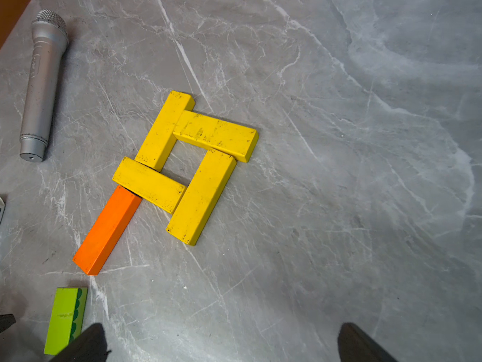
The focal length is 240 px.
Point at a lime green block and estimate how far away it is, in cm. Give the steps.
Pixel: (70, 297)
Edge pixels: (50, 317), (82, 324)
Size in the image = √((82 - 50)² + (324 - 317)²) = 33 px
Physical size ≈ 3.3 cm
Depth = focal length · physical size / size in the image = 240 · 3.3 / 33 = 24.0 cm
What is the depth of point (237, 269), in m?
0.216
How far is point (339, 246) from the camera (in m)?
0.198
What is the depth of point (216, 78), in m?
0.290
